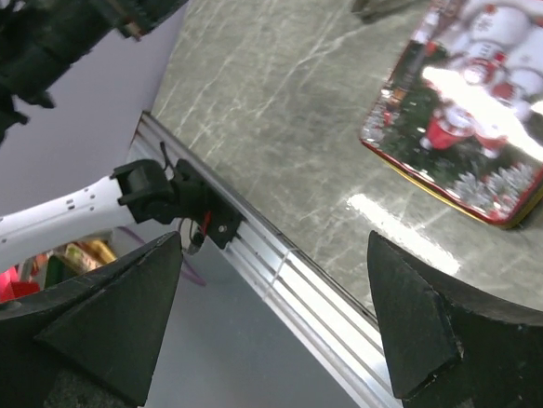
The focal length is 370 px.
the surface at (181, 22) observed depth (centimeters) = 72
depth at the surface at (218, 172) (centimeters) = 62
distance from camera to the surface at (33, 279) (centimeters) = 97
farther from camera (the surface at (240, 360) vs the surface at (339, 75)) = surface at (240, 360)
Distance (the surface at (339, 75), the surface at (218, 172)) (centimeters) = 26
distance camera to the surface at (143, 197) (centimeters) = 51
the surface at (283, 194) camera depth (centimeters) = 52
